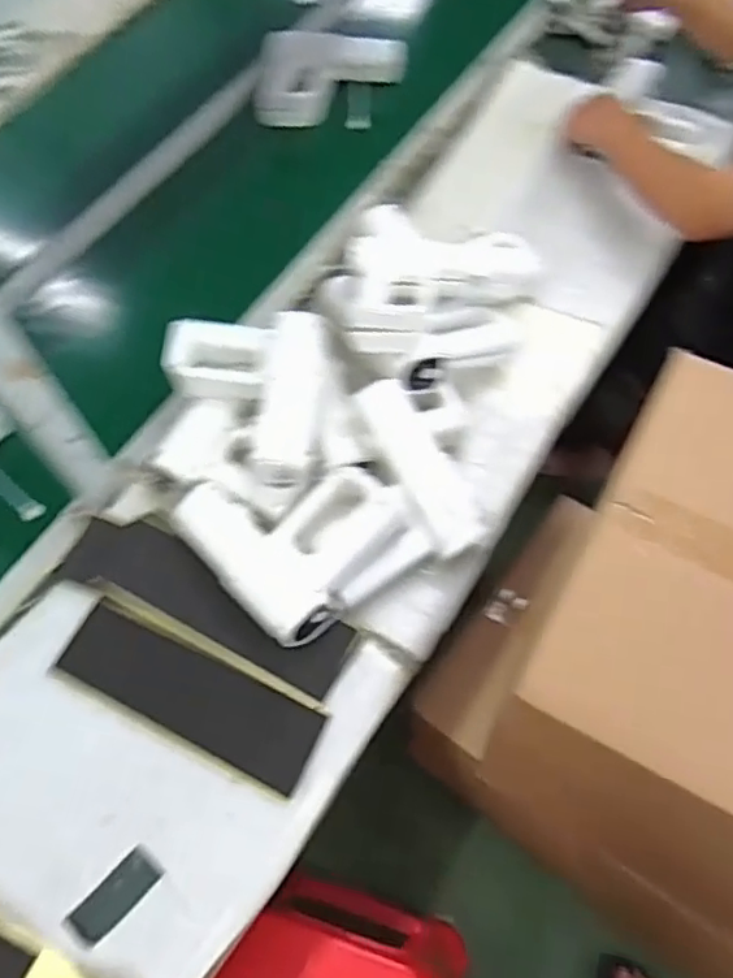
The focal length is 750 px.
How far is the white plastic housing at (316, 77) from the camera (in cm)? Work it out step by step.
Endpoints: (260, 70), (401, 80)
Actual size ≈ 23.6 cm
Size in the image = √((401 − 260)² + (80 − 70)²) = 141 px
Distance = focal length × actual size ÷ size in the image = 750 × 23.6 ÷ 141 = 125.5 cm
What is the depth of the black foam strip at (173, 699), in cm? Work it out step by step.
Endpoints: (77, 630), (309, 759)
Actual size ≈ 28.3 cm
Size in the image = √((309 − 77)² + (759 − 630)²) = 265 px
Distance = focal length × actual size ÷ size in the image = 750 × 28.3 ÷ 265 = 80.1 cm
